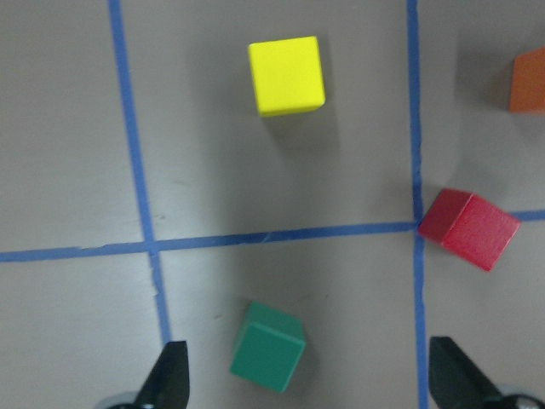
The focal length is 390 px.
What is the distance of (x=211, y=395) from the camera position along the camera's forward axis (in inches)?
15.43

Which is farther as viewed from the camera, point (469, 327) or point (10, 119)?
point (469, 327)

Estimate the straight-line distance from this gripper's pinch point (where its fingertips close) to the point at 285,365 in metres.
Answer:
0.179

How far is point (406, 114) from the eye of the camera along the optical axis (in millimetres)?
353

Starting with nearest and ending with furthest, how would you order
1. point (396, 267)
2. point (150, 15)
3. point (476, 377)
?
point (476, 377)
point (150, 15)
point (396, 267)

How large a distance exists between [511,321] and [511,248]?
0.244ft

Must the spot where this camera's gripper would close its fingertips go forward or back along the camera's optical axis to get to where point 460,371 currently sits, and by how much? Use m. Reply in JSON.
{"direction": "back", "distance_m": 0.041}

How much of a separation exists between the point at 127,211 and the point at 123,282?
0.068m

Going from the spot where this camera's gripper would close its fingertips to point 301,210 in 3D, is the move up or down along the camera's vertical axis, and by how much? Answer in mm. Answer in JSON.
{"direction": "up", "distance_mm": 52}

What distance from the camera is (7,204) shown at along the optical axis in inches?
14.22

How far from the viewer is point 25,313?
37.6 cm

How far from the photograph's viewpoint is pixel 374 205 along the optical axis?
365mm

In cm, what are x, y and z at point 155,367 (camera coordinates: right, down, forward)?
(-3.9, 5.2, 12.5)

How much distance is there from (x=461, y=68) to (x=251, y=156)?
20.2 centimetres

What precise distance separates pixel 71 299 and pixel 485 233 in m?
0.376

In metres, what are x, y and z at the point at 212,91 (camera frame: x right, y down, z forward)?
(-0.056, -0.099, 0.348)

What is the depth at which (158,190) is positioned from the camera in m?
0.361

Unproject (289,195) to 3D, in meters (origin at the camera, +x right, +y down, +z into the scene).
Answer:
(0.012, -0.008, 0.363)

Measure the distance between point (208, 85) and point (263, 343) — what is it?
22.6 centimetres

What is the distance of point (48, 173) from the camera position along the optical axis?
357mm

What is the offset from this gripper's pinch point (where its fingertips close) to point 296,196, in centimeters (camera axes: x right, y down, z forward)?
(0.7, -6.5, 20.2)

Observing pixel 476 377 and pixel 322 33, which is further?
pixel 322 33

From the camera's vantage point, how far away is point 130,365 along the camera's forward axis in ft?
1.264

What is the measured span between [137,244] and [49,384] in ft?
0.558

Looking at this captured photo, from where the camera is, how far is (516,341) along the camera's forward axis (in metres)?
0.388

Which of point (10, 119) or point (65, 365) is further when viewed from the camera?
point (65, 365)

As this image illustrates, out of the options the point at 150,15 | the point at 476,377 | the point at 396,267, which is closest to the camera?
the point at 476,377
